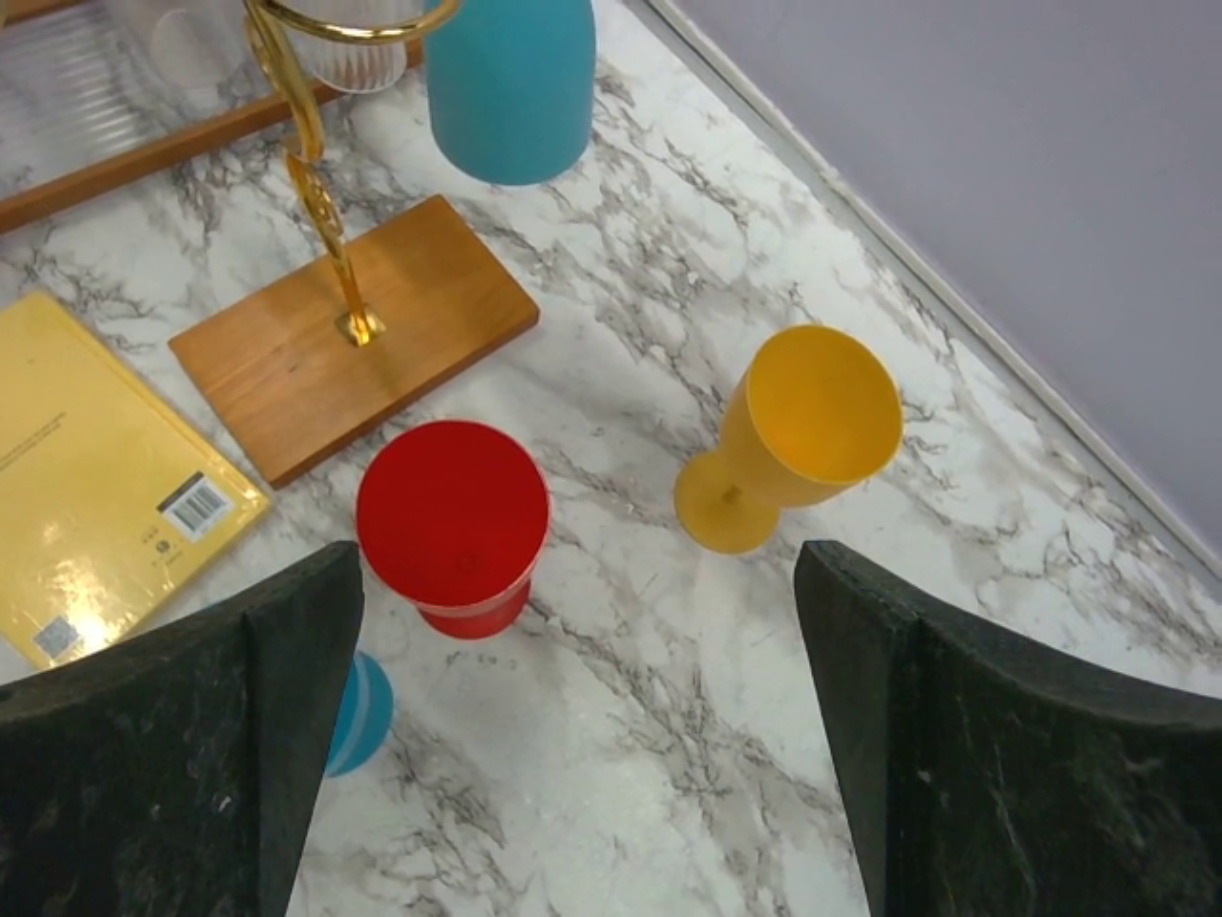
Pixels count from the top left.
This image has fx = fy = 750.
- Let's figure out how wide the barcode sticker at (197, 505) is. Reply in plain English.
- 0.033 m, roughly.
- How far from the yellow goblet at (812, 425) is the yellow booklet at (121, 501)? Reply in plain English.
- About 0.408 m apart.
